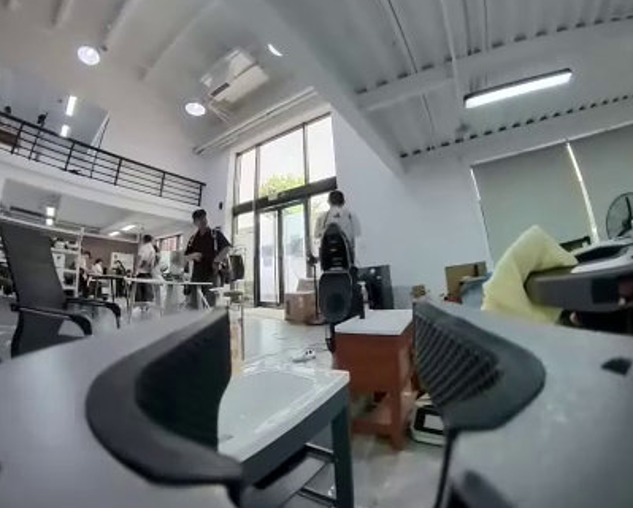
whether the spot at pixel <276, 391> is farther from the viewer than the spot at pixel <115, 110>
Answer in JSON.
=> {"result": false}
whether the spot at pixel <408, 35> is farther from the viewer than the spot at pixel <157, 64>
Answer in JSON.
=> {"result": false}
whether the spot at pixel <316, 11> is farther from the viewer than the spot at pixel <443, 177>
Answer in JSON.
=> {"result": false}
What's the distance between the spot at pixel <157, 64> and the spot at pixel <443, 177>, in meters? Roughly is fine. Answer in JSON.
=> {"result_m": 6.4}
